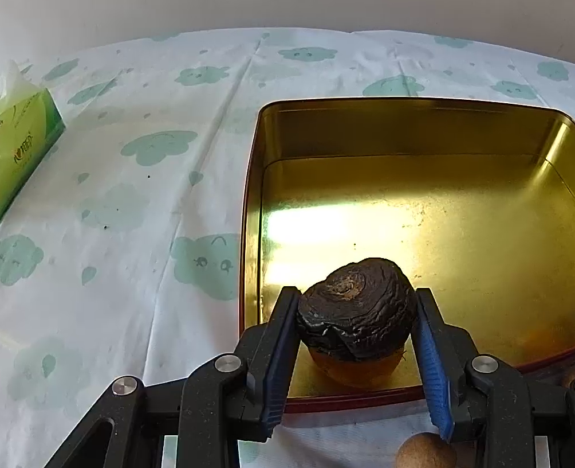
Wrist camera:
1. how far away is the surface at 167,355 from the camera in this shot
0.165 m
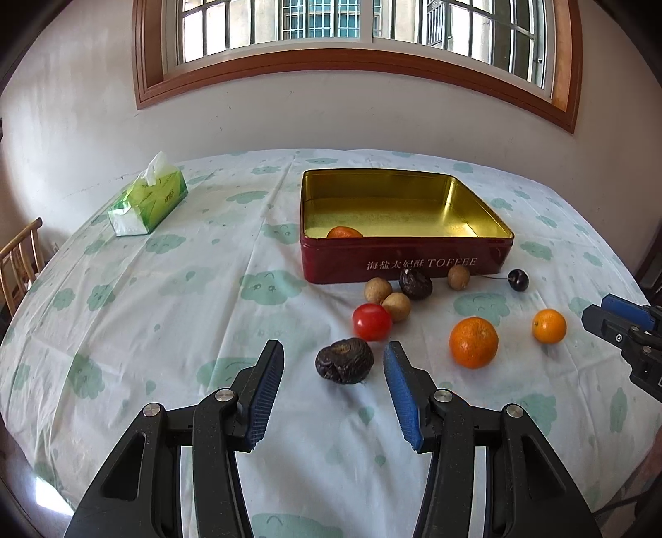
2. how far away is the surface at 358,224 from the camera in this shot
0.321 m
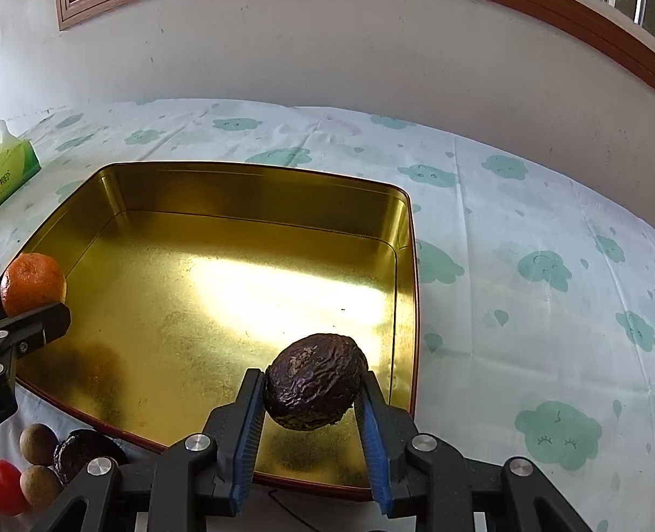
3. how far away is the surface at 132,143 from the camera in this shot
0.353 m
